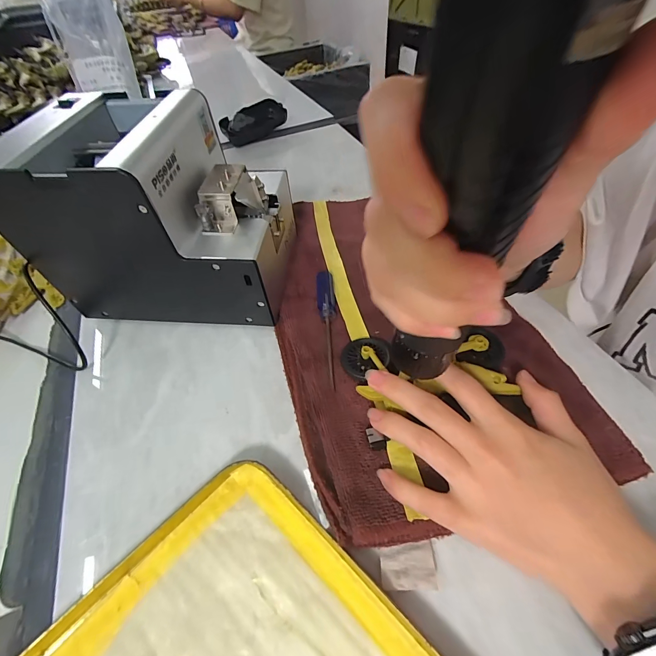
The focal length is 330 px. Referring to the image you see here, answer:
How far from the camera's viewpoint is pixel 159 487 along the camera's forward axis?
0.22 m

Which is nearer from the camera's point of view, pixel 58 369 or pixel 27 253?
pixel 27 253

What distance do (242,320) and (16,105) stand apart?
0.72 m

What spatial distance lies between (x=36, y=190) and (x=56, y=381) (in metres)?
0.15

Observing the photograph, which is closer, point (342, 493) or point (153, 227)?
point (342, 493)

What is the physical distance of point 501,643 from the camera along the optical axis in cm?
16.3

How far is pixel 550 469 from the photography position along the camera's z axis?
0.17 meters

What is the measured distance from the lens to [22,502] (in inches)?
8.55

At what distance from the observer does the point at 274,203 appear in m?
0.29

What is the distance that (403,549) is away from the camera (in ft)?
0.61

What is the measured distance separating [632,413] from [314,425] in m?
0.23

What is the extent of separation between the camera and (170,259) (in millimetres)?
238

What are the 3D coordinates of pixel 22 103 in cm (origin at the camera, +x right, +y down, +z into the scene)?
(-56.5, -41.6, 61.3)

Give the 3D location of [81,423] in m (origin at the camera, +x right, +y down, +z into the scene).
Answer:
(-0.184, 0.071, 0.247)

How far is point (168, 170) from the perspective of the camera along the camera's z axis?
220mm

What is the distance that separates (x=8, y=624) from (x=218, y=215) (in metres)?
0.27

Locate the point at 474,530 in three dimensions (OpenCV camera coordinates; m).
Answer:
(0.077, 0.107, 0.175)

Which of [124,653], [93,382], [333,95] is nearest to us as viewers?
[124,653]

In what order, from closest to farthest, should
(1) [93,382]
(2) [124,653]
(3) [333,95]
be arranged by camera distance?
1. (2) [124,653]
2. (1) [93,382]
3. (3) [333,95]

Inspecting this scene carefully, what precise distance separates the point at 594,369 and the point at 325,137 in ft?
1.61

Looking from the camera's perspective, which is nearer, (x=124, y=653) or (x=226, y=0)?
(x=124, y=653)

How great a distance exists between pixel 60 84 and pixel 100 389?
74.9cm

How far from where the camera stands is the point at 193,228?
25.8 cm
